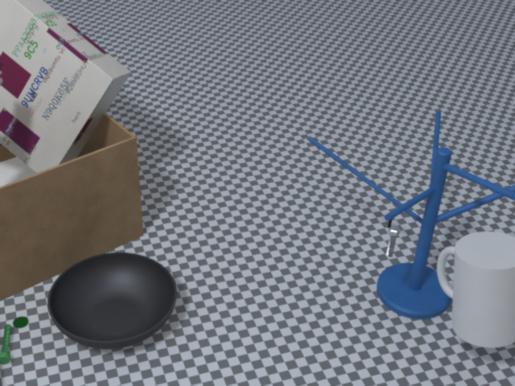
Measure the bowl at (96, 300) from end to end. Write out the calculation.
Real size ~ 15.8 cm
Opposite edges: (47, 300), (175, 300)
Apparent size = 175 - 47 = 128 px
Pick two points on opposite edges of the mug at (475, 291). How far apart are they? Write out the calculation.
Real size ~ 12.7 cm
Opposite edges: (475, 232), (475, 345)
Apparent size = 345 - 232 = 113 px
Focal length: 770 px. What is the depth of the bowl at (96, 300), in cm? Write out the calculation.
Depth = focal length * real size / apparent size = 770 * 15.8 / 128 = 95.0 cm
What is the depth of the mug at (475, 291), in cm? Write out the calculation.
Depth = focal length * real size / apparent size = 770 * 12.7 / 113 = 86.5 cm
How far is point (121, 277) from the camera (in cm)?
102.2
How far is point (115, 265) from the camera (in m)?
1.023
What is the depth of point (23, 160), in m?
1.057
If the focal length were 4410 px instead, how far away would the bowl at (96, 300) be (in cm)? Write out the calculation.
Depth = focal length * real size / apparent size = 4410 * 15.8 / 128 = 544.4 cm
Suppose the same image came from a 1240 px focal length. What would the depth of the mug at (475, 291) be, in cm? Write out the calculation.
Depth = focal length * real size / apparent size = 1240 * 12.7 / 113 = 139.4 cm
